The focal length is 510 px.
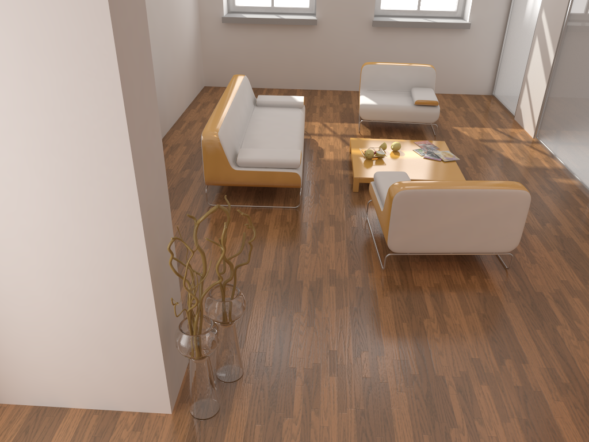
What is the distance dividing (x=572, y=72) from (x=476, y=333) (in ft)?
11.4

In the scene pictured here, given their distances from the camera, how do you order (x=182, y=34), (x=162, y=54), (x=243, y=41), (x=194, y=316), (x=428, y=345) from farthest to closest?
1. (x=243, y=41)
2. (x=182, y=34)
3. (x=162, y=54)
4. (x=428, y=345)
5. (x=194, y=316)

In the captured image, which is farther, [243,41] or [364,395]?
[243,41]

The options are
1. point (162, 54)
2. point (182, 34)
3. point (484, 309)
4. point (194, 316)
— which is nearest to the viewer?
point (194, 316)

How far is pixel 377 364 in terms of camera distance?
2821 millimetres

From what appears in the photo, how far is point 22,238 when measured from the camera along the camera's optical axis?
6.70 ft

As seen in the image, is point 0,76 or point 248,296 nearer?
point 0,76

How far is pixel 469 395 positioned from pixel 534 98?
14.8ft

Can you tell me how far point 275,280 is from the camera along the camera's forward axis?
11.4 feet

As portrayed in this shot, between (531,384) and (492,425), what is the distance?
1.30ft

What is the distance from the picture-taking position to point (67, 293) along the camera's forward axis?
2.17m

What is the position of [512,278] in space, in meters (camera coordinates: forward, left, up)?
(3.54, -1.52, -0.40)

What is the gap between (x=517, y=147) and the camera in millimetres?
5700

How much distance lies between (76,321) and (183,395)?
70cm

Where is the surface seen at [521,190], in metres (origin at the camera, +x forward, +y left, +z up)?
(3.28, -1.46, 0.19)

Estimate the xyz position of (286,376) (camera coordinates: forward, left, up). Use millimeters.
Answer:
(2735, 42, -831)

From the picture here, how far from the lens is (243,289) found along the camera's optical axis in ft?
11.1

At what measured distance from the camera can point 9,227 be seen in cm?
202

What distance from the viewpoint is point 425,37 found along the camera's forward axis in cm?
719

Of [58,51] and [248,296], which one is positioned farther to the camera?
[248,296]

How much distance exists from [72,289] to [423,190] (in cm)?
213

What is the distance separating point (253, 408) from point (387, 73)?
4810mm

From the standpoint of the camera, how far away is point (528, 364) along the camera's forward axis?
284cm
